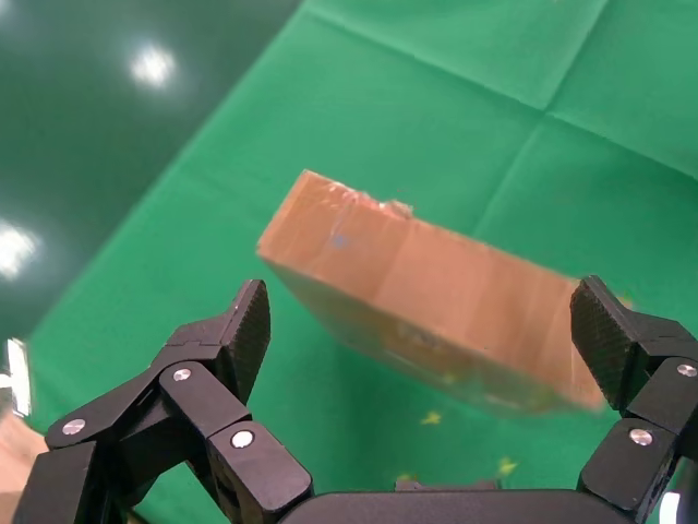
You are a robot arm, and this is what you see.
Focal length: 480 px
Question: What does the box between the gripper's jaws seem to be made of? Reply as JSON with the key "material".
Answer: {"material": "cardboard"}

Question: Length of the straight line joining the box @ [429, 300] and the spot at [118, 166]?
Answer: 0.419 metres

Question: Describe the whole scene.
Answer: A brown cardboard box sits between the two black jaws of an open gripper. Beneath it is a creased green sheet with a few small yellow marks, and a shiny dark green surface reflecting lights shows at the upper left.

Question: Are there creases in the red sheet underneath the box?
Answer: Yes, but the sheet is green.

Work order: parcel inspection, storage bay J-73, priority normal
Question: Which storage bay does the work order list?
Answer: The work order lists storage bay J-73.

